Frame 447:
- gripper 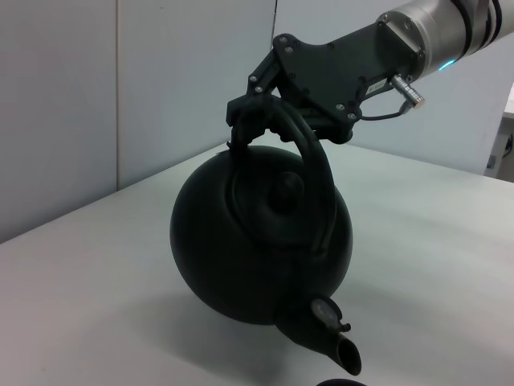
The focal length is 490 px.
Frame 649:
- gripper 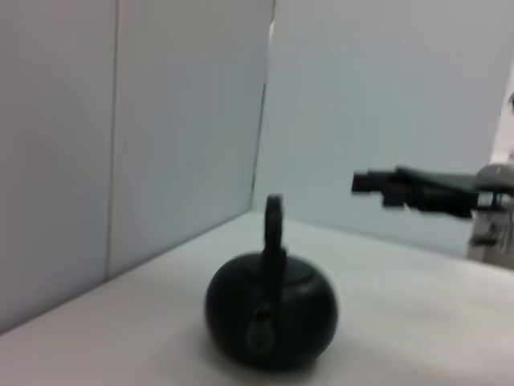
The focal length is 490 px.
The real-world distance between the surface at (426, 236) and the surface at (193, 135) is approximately 440 mm.
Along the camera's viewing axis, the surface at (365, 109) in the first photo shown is 847 mm out.
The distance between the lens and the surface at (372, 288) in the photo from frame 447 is 458 mm.
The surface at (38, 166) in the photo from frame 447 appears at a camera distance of 484 mm.
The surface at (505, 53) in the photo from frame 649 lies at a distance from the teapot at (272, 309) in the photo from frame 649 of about 582 mm.
